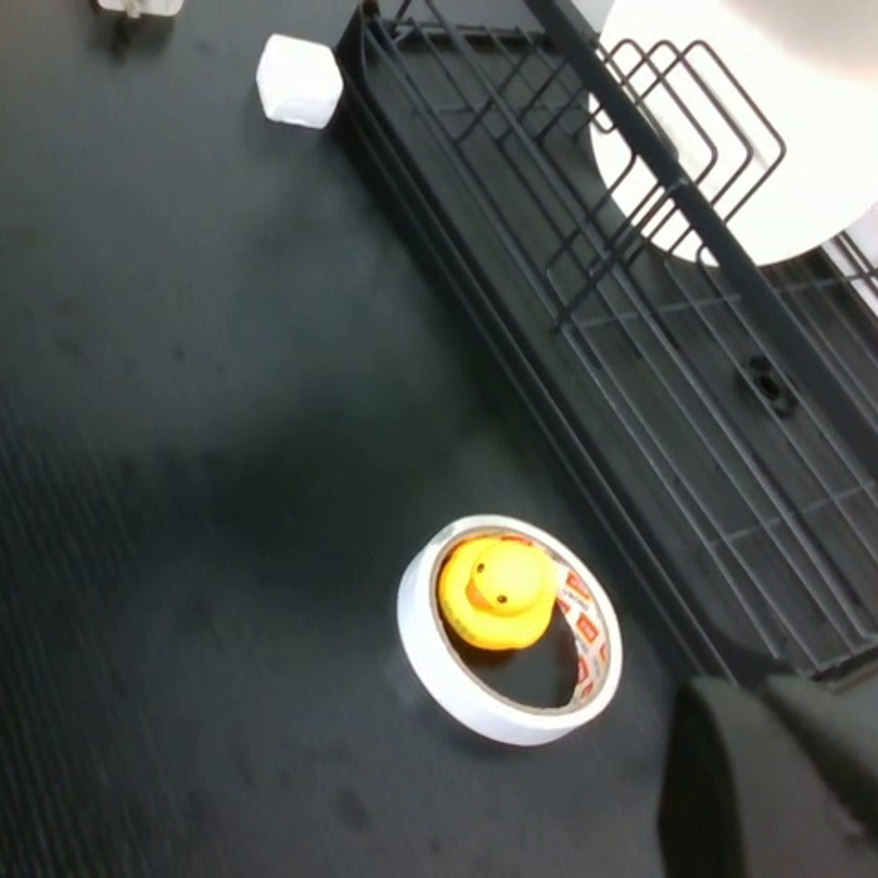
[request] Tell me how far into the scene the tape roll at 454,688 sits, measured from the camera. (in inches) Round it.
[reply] 17 in
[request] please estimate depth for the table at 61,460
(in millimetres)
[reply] 421 mm
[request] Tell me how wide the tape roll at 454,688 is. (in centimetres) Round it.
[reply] 9 cm
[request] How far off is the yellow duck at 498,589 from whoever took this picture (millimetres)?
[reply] 434 mm
